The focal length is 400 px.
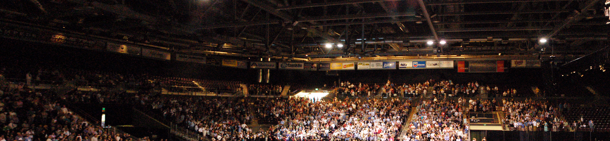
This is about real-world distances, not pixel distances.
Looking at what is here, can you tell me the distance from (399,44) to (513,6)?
8756 mm

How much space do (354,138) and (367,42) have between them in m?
8.92

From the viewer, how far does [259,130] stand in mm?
25188

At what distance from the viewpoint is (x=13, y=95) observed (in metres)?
18.4

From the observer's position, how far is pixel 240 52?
20.8 m

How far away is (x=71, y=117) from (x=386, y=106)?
17.2 metres

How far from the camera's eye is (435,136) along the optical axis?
20.7m

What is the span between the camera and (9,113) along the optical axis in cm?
1660

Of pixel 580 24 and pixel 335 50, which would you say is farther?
pixel 335 50

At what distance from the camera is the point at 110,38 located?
74.0 feet

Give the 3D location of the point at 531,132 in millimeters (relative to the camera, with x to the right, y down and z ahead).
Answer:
(12617, 3407, 20529)

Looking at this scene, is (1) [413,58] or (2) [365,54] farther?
(1) [413,58]

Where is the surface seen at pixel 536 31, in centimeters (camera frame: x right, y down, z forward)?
(705, -118, 1134)

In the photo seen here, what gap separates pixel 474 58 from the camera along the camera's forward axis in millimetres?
24971

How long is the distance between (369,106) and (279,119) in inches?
245

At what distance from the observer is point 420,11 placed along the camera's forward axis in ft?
30.8

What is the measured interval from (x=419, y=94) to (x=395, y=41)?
16598 mm

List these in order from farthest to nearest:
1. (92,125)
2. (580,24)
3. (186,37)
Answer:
1. (92,125)
2. (186,37)
3. (580,24)

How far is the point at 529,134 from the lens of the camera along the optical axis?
2058cm

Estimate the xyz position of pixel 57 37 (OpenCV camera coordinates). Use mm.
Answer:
(-11578, -1486, 21376)

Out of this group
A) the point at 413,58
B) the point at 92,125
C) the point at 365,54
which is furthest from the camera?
the point at 413,58

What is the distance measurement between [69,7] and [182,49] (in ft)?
44.2
